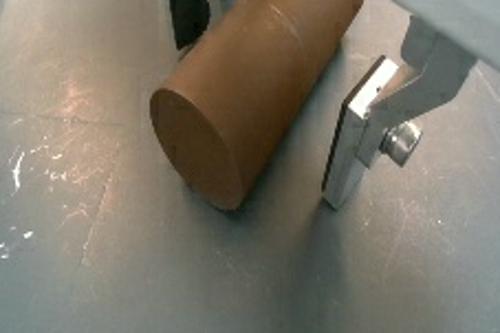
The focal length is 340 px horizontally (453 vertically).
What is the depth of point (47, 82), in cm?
16.4
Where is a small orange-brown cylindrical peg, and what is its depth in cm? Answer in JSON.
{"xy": [223, 111], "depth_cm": 10.2}
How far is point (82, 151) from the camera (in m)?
0.14
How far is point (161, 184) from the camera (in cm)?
13.5
